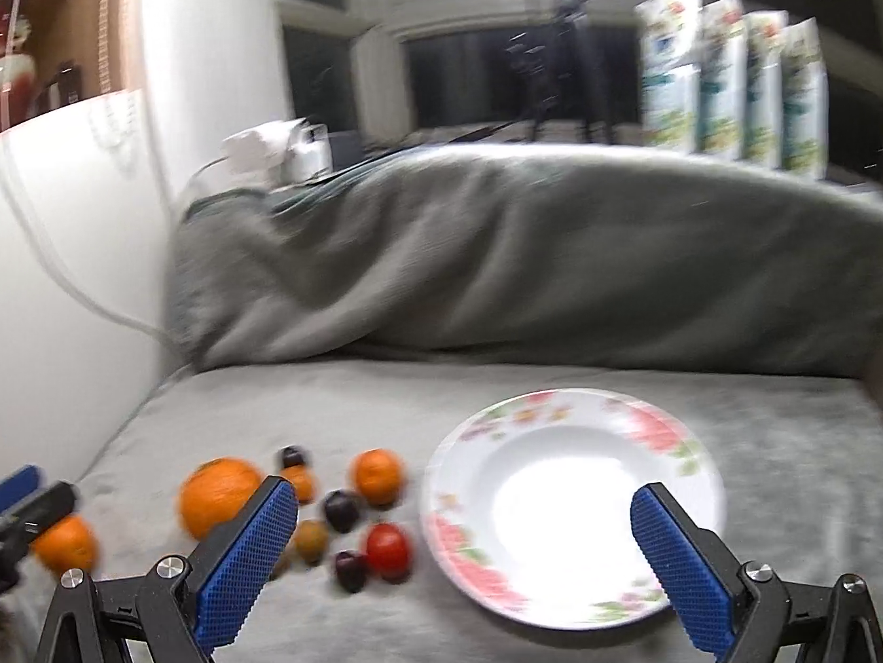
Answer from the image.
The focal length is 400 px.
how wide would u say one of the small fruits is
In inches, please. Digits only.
1.1
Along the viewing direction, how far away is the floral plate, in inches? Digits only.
10.7
